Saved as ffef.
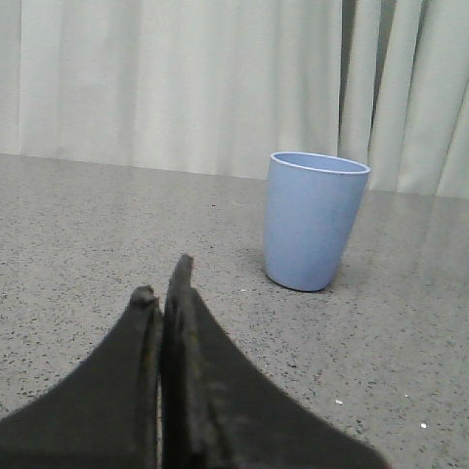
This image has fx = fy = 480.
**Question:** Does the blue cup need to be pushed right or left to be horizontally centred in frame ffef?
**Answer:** left

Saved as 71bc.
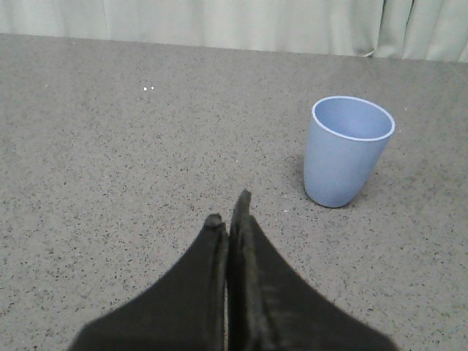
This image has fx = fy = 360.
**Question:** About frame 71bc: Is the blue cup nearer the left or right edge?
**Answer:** right

